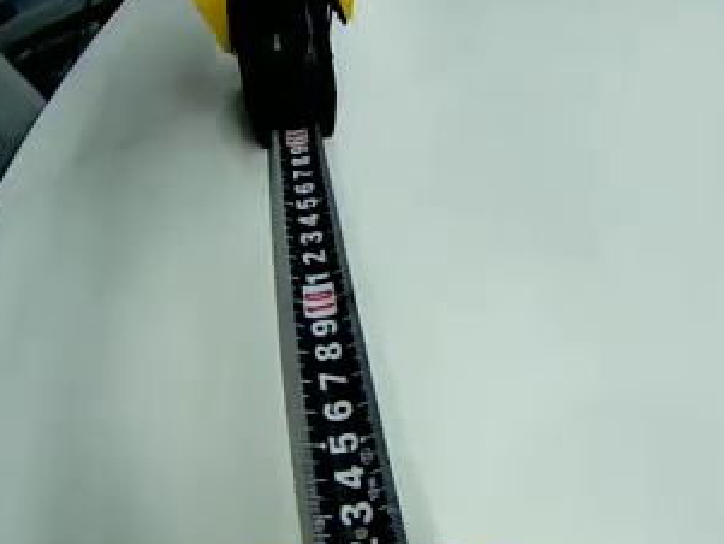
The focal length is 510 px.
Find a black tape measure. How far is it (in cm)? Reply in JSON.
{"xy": [357, 530], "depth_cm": 12.1}
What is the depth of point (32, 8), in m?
0.822
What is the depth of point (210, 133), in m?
0.253
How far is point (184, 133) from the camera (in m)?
0.255
